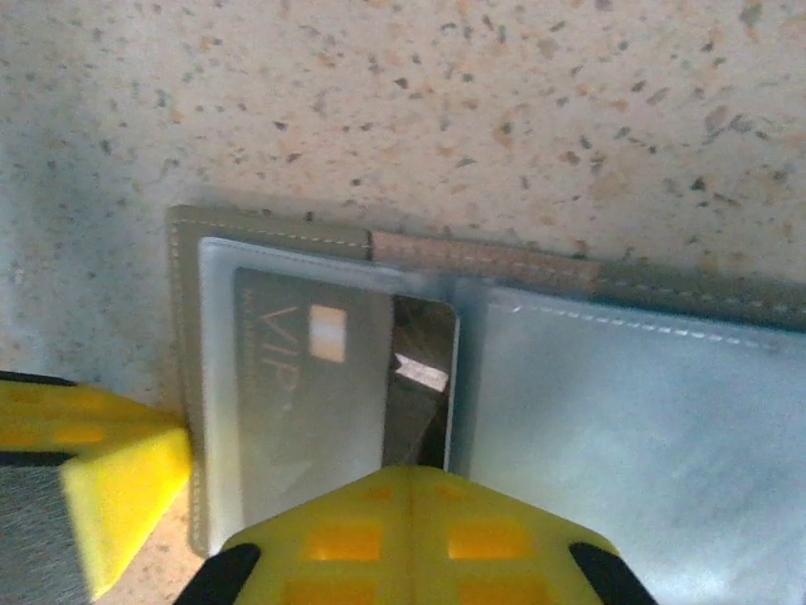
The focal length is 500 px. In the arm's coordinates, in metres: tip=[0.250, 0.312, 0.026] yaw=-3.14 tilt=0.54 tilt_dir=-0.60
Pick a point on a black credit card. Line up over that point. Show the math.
Black credit card: pixel (422, 392)
Going straight down, the gripper lands at: (439, 462)
Offset right in the image ≈ -0.004 m
Offset up in the image ≈ 0.015 m
Image right, in the arm's axes = (cos(yaw), sin(yaw)) = (cos(-3.14), sin(-3.14)) = (-1.000, -0.002)
Image up, in the arm's axes = (-sin(yaw), cos(yaw)) = (0.002, -1.000)
Move = offset right × image right + offset up × image up = -0.004 × (-1.000, -0.002) + 0.015 × (0.002, -1.000) = (0.004, -0.015) m
Target = tip + move = (0.250, 0.312) + (0.004, -0.015) = (0.254, 0.297) m
Distance to move = √(0.004² + (-0.015)²) = 0.016 m
Lined up already (within 0.02 m)? 0.016 < 0.02, so yes
